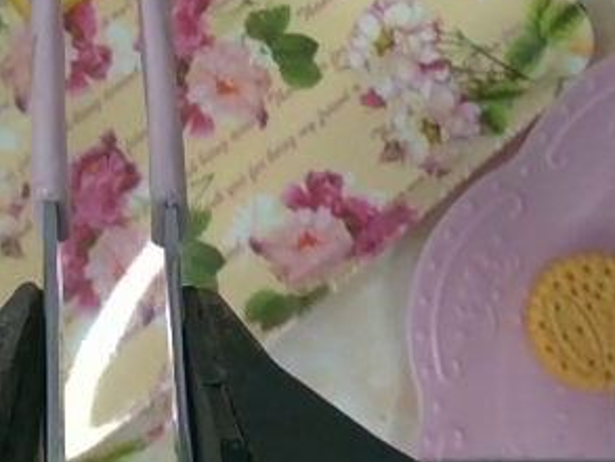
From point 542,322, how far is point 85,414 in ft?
0.558

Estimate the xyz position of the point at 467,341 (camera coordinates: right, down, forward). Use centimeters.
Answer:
(5.5, 3.9, 34.3)

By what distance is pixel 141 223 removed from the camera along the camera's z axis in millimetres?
343

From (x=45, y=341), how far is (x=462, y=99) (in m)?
0.261

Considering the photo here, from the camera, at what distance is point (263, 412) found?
0.308 feet

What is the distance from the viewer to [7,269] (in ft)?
1.111

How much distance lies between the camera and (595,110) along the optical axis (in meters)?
0.344

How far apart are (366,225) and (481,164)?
47 millimetres

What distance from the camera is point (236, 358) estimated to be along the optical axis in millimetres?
110

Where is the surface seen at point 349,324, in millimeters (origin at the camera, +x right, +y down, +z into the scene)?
(14, 35, 350)

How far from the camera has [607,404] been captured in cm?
34.9

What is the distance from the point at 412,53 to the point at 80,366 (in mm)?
173

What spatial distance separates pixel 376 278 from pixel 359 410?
0.049 m

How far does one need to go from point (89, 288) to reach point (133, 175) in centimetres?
4.7

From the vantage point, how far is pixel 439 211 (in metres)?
0.352

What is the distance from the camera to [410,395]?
0.349m

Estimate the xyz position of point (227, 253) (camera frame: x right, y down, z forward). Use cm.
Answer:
(-3.1, 0.8, 34.5)

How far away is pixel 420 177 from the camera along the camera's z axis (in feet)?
1.153
